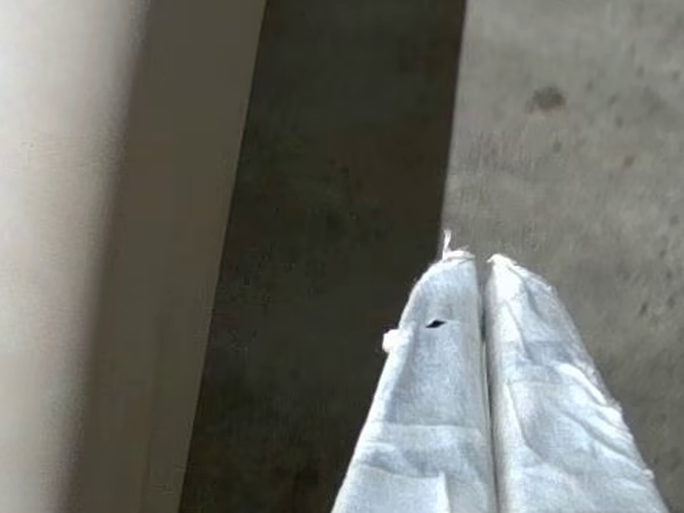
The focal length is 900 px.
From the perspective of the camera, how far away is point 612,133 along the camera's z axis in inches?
26.41

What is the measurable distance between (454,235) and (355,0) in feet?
0.649

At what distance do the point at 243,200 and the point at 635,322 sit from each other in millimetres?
299

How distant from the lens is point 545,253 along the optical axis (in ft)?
2.125

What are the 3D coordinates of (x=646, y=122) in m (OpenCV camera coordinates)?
(0.231, -0.101, 0.672)

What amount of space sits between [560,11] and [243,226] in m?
0.295

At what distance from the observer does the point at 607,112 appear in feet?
2.213

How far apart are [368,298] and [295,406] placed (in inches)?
3.66

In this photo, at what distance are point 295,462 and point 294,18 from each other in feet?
1.091

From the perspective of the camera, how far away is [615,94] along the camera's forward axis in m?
0.678

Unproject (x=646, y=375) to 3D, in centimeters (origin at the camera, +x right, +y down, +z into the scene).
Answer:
(22.0, 8.7, 62.7)

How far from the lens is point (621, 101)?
0.677 meters

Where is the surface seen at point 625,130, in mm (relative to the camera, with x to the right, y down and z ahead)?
(214, -94, 671)

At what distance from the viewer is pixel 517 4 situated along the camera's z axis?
27.40 inches

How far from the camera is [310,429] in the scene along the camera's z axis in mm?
620

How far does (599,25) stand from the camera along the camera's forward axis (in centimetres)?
69.2

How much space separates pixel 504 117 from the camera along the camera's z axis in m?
0.674
